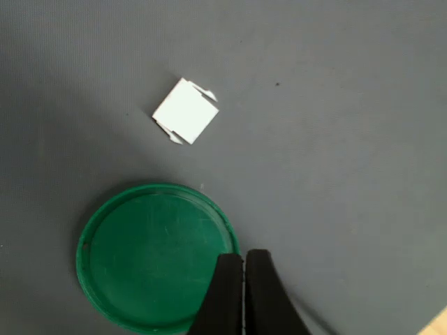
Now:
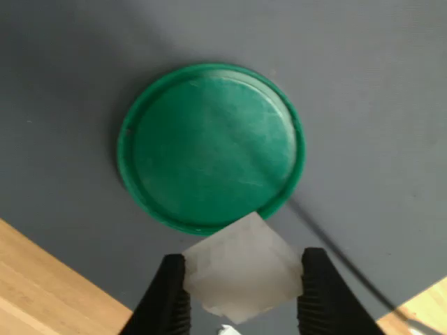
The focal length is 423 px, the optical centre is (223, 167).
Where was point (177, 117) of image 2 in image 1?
[126, 230]
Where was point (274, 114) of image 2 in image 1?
[208, 219]
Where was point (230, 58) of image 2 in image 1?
[167, 179]
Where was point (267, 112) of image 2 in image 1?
[202, 219]
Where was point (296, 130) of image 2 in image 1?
[228, 230]
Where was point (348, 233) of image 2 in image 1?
hidden
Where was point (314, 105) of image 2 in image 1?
[241, 209]
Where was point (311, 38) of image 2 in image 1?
[229, 158]
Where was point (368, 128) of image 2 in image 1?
[289, 224]
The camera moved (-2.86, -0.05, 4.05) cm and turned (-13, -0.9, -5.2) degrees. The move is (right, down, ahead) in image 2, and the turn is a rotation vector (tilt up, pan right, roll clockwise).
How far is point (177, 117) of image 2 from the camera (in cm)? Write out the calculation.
Match in image 1: (126, 230)
Lens distortion: small
With the camera's turn undone = (126, 230) rotated by (13, 0.9, 5.2) degrees = (133, 125)
Parallax in x = 133 - 177 = -44 px
Pixels from centre = 133 - 223 = -90 px
Depth = (focal length × move right - pixels from centre × move ahead) / parallax = (423 × (-2.86) - (-90) × 4.05) / (-44) = (-1209.78 - (-364.5)) / (-44) = -845.28 / (-44) = 19.2 cm
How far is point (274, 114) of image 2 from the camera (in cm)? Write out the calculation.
Match in image 1: (208, 219)
Lens distortion: small
With the camera's turn undone = (208, 219) rotated by (13, 0.9, 5.2) degrees = (214, 121)
Parallax in x = 214 - 274 = -60 px
Pixels from centre = 214 - 223 = -9 px
Depth = (focal length × move right - pixels from centre × move ahead) / parallax = (423 × (-2.86) - (-9) × 4.05) / (-60) = (-1209.78 - (-36.45)) / (-60) = -1173.33 / (-60) = 19.6 cm
